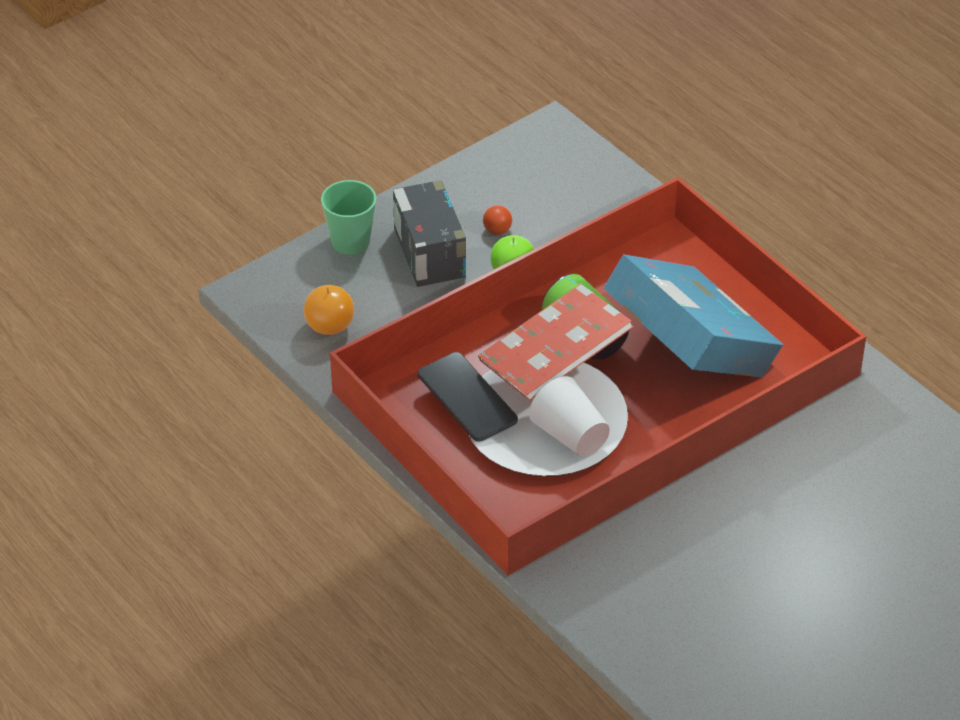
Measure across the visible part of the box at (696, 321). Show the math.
Actual size ~ 25.1 cm
Edge pixels: (622, 256), (761, 377)
Size in pixels = sqrt((761 - 622)**2 + (377 - 256)**2) = 184 px
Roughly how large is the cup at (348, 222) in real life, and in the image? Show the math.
Actual size ~ 10.6 cm
Edge pixels: (348, 180), (348, 254)
Size in pixels = 254 - 180 = 74 px
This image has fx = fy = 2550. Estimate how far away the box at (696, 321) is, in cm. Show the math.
Distance = focal length * actual size / size in pixels = 2550 * 25.1 / 184 = 347.9 cm
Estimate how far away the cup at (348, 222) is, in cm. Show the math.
Distance = focal length * actual size / size in pixels = 2550 * 10.6 / 74 = 365.3 cm
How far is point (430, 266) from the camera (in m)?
3.584
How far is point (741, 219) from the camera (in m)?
4.696
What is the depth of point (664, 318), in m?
3.391
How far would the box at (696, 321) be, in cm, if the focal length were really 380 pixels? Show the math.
Distance = focal length * actual size / size in pixels = 380 * 25.1 / 184 = 51.8 cm
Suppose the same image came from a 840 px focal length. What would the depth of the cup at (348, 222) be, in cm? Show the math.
Distance = focal length * actual size / size in pixels = 840 * 10.6 / 74 = 120.3 cm
